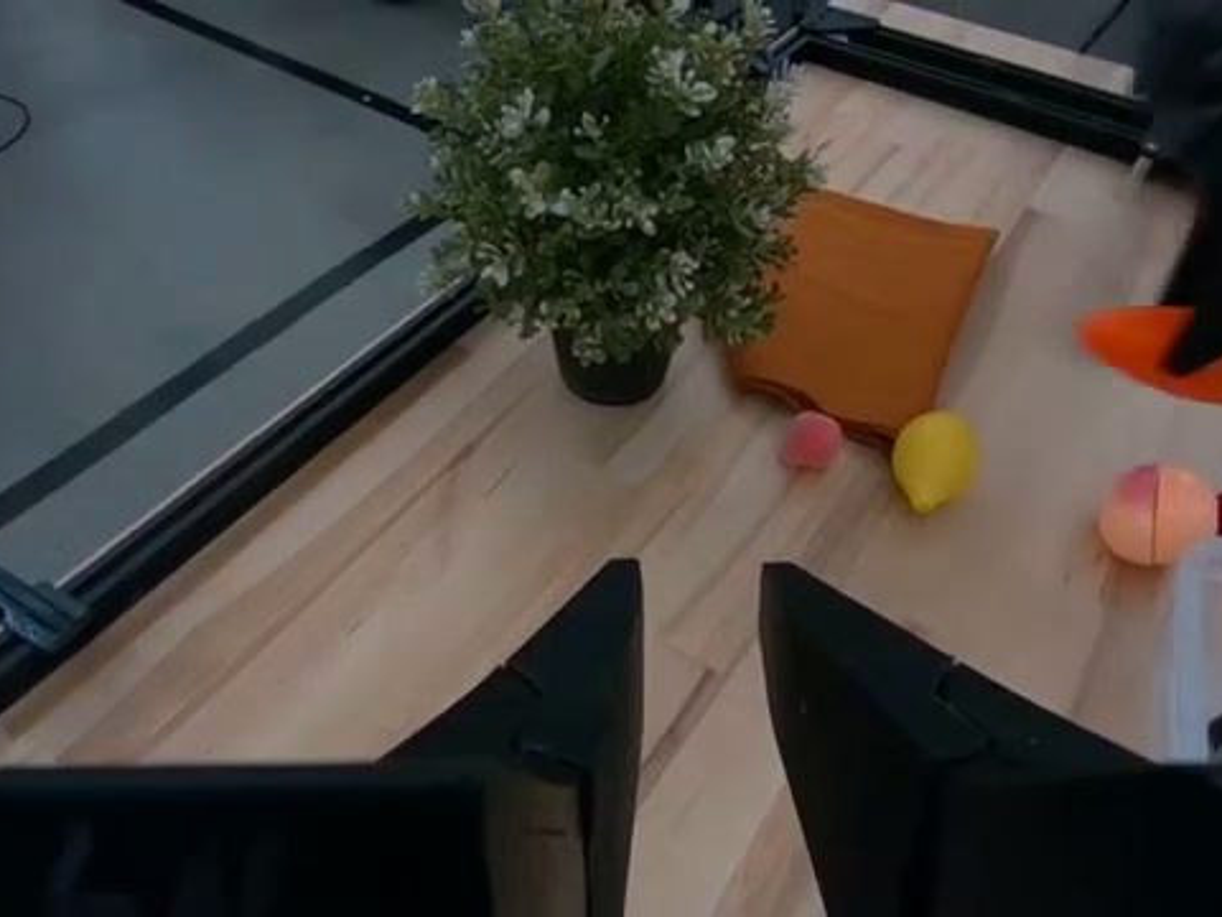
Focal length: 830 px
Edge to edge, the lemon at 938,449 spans 4 centimeters.
